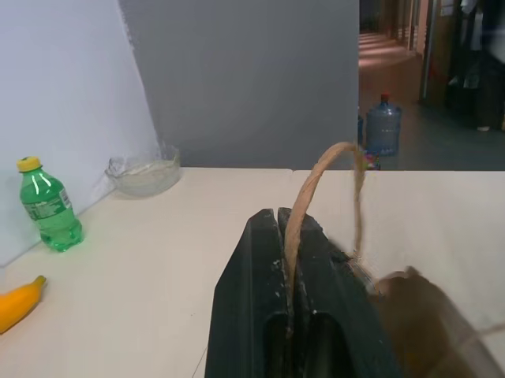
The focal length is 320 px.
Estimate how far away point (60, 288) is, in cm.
44.1
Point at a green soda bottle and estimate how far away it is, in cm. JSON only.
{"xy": [48, 208], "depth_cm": 49.2}
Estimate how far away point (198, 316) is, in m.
0.362
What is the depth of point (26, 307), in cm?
39.6
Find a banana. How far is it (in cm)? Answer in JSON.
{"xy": [16, 303], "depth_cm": 39.0}
